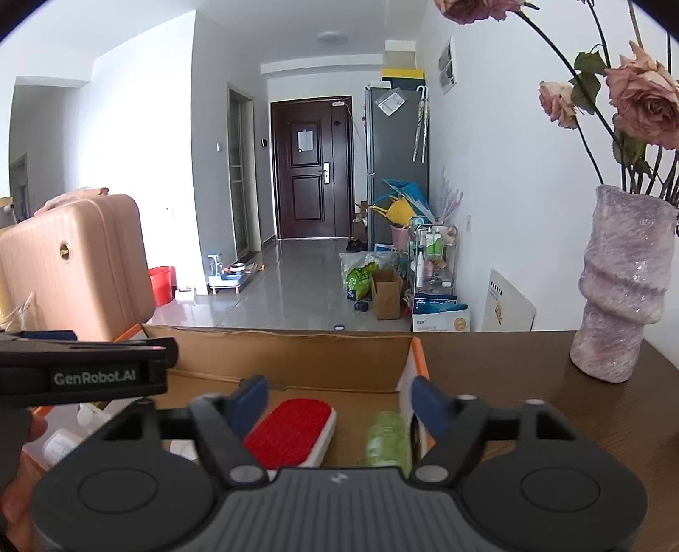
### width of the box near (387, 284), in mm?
Maybe 190 mm.

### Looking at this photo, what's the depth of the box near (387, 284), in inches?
Roughly 82.1 in.

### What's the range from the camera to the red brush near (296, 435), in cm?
20.9 cm or so.

